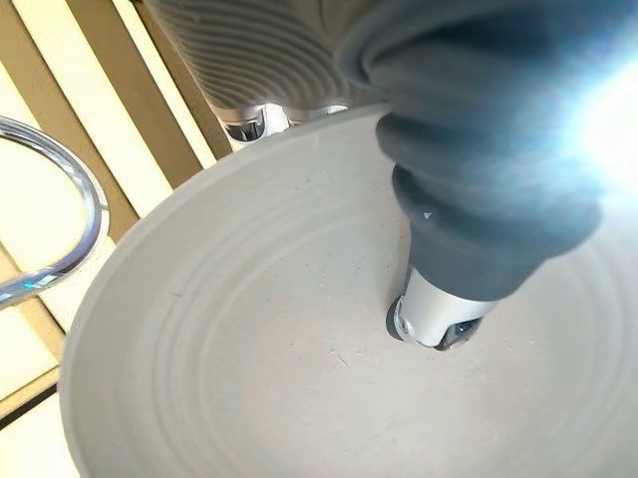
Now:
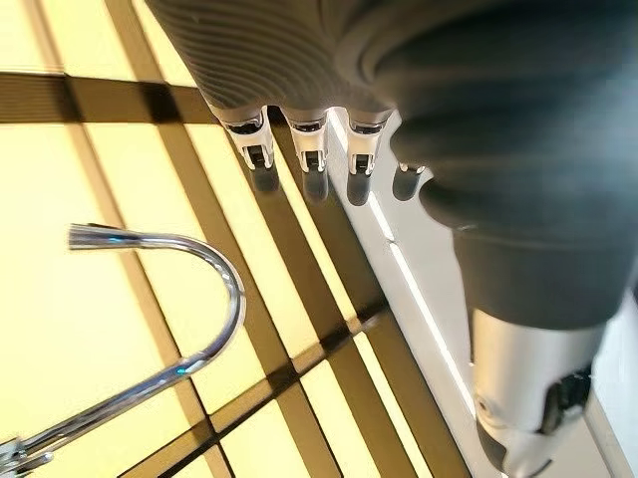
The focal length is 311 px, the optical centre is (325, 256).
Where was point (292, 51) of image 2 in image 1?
on the gripper
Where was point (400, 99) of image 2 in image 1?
on the gripper
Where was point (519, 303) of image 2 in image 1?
on the gripper
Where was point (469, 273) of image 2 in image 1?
on the gripper
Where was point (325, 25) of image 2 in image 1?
on the gripper
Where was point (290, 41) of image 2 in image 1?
on the gripper
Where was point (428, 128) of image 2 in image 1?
on the gripper
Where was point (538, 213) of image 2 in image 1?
on the gripper
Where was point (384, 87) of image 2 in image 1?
on the gripper
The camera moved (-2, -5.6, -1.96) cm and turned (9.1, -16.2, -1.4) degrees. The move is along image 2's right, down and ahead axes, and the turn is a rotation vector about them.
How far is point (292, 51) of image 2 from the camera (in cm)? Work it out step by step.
Match in image 1: it moves with the camera, so can't triangulate
Depth ≈ 7.2 cm
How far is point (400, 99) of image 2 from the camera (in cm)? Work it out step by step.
Match in image 1: it moves with the camera, so can't triangulate
Depth ≈ 6.1 cm
